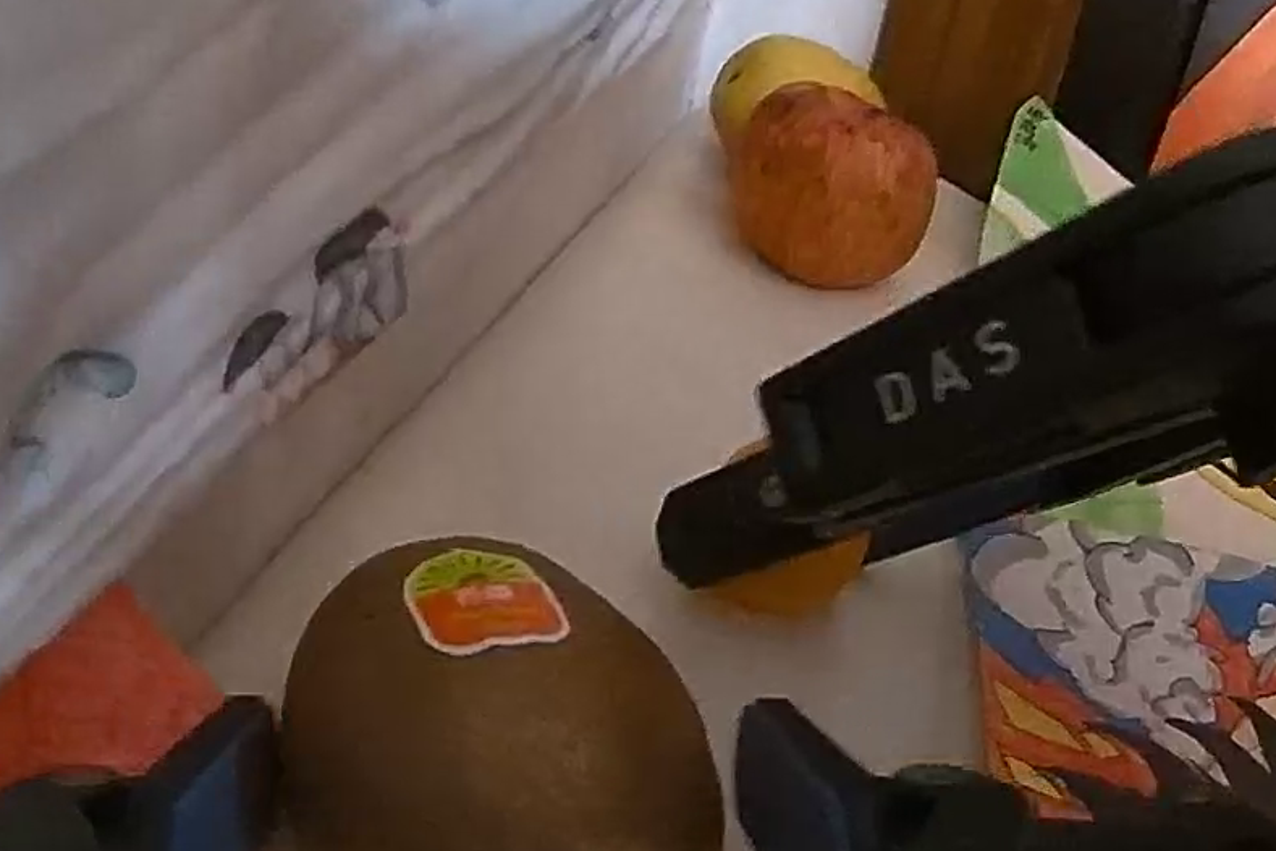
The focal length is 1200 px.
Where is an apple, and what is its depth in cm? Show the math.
Location: (827, 190)
Endpoints: (736, 144), (922, 237)
Apparent span = sqrt((922 - 736)^2 + (237 - 144)^2) = 208 px
Real span ≈ 6.2 cm
Distance = focal length * real span / apparent span = 1200 * 6.2 / 208 = 35.8 cm
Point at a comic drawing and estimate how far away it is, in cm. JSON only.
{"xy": [1191, 685], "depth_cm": 21.3}
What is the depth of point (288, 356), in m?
0.145
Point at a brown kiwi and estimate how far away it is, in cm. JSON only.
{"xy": [498, 766], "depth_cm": 12.1}
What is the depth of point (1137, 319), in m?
0.107
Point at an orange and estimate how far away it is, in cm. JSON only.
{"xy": [794, 586], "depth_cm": 20.9}
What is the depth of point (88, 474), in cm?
11.2
